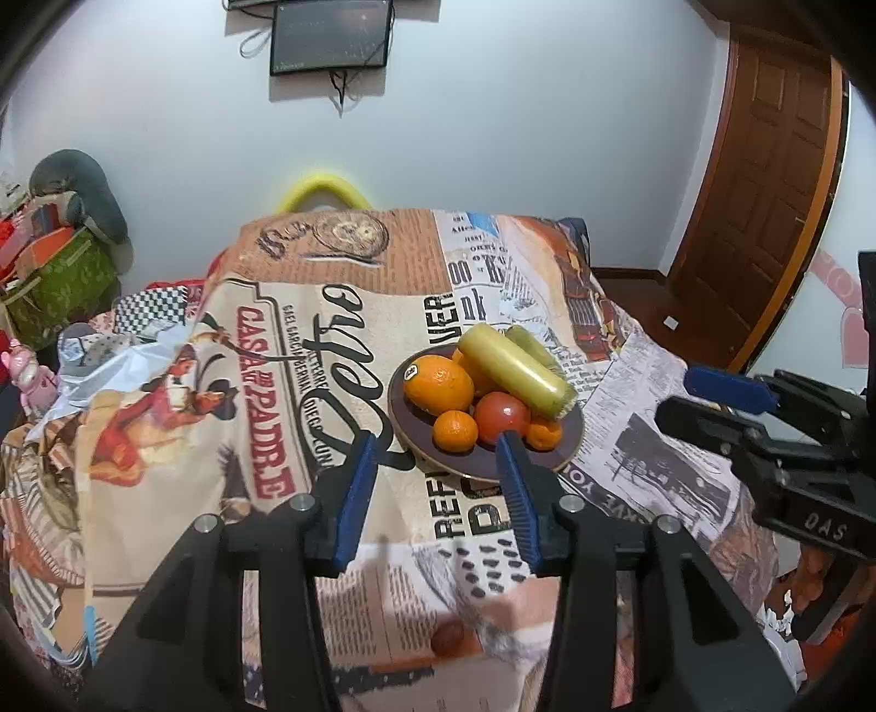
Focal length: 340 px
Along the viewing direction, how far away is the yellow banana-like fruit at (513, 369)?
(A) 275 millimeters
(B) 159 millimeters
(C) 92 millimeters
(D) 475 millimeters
A

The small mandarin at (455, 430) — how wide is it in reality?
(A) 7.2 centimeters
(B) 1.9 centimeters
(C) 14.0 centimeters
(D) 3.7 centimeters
D

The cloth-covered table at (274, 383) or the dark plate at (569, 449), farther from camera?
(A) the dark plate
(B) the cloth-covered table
B

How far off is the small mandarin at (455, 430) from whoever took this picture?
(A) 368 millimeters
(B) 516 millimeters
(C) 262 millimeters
C

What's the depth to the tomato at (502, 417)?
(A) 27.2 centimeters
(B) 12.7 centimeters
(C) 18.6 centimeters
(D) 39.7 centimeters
A

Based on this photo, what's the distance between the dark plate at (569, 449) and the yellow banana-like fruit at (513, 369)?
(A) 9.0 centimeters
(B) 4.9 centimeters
A

